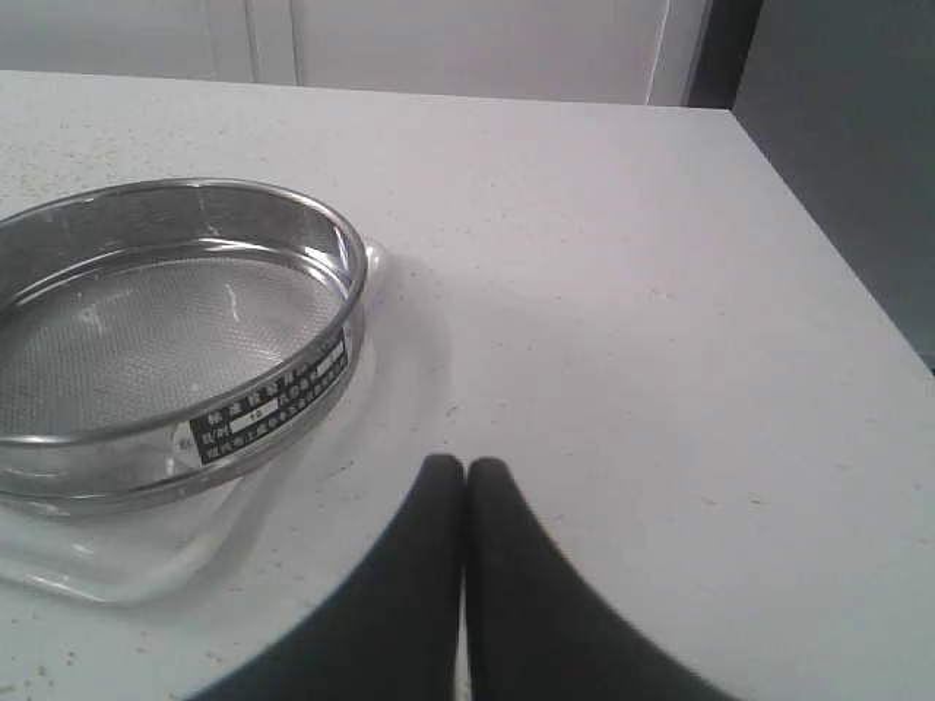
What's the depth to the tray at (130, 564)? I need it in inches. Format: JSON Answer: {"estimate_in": 10.9}
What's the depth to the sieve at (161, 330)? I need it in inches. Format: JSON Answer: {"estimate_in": 15.1}
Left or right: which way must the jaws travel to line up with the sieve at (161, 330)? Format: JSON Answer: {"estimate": "left"}
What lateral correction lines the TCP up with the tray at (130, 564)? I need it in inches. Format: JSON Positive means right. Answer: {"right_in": -5.0}
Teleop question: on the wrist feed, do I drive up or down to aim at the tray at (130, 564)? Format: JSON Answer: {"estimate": "down"}
